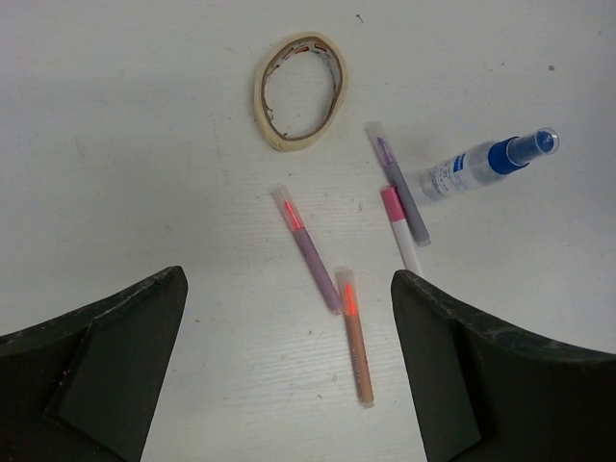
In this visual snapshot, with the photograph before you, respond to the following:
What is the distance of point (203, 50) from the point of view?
0.326 m

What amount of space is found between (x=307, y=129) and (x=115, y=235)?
0.185m

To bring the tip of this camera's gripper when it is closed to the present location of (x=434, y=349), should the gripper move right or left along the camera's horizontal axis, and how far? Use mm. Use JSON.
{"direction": "right", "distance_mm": 42}

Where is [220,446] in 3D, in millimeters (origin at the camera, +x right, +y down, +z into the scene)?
(-65, 173, 307)

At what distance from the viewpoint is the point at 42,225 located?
0.974 feet

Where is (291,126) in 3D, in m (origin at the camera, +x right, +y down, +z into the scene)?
(-0.008, -0.095, 0.334)

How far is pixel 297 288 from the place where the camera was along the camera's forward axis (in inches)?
12.82

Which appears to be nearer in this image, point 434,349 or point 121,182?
point 434,349

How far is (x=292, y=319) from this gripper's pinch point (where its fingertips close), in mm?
182

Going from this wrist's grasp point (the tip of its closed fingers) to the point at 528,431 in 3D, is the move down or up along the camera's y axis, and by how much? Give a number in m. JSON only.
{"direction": "down", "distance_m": 0.017}

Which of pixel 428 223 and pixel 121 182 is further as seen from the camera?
pixel 428 223

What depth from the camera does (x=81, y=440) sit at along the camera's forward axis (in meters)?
0.082

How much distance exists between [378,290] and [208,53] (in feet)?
0.840

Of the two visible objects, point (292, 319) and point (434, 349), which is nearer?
point (434, 349)

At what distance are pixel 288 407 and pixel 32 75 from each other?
0.345 m

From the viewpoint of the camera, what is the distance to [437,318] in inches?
3.94

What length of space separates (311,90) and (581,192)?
29.1cm

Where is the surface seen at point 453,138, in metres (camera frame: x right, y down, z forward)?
(0.146, -0.092, 0.359)

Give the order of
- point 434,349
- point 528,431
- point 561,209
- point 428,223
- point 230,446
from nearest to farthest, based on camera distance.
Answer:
point 528,431
point 434,349
point 230,446
point 428,223
point 561,209

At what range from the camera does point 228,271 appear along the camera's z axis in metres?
0.317

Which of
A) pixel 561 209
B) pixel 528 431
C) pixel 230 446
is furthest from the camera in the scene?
pixel 561 209

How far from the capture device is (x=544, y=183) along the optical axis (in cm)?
37.2

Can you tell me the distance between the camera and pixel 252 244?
322mm

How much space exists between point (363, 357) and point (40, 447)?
279mm

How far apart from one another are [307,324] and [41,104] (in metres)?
0.284

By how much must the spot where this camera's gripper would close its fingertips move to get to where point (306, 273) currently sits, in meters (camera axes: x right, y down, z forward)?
(0.010, 0.017, 0.178)

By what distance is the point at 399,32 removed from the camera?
357mm
